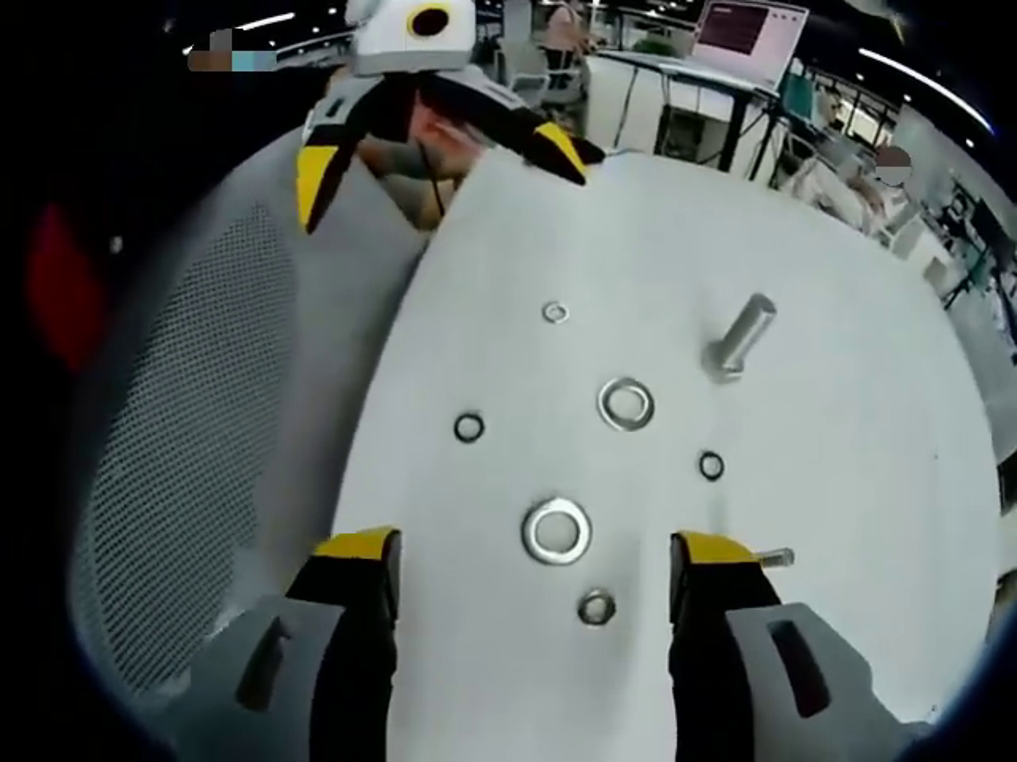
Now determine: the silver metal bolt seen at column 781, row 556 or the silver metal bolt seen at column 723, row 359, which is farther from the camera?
The silver metal bolt seen at column 723, row 359
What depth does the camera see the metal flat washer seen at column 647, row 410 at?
~18.9 centimeters
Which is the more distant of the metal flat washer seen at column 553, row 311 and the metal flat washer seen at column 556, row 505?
The metal flat washer seen at column 553, row 311
